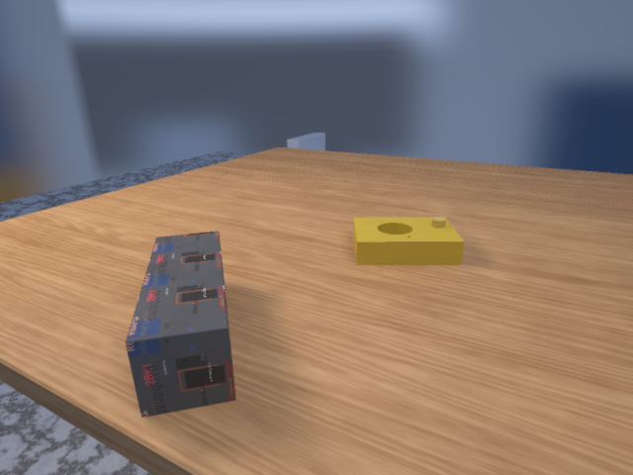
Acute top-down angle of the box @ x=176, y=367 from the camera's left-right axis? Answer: 76 deg.
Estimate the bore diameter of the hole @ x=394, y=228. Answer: 0.048 m.
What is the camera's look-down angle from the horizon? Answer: 21 deg.
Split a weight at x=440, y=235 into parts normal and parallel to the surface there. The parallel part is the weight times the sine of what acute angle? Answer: 0 deg.
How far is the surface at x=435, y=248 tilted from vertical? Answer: 0 deg.
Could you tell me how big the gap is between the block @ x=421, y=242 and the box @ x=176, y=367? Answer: 0.171 m.
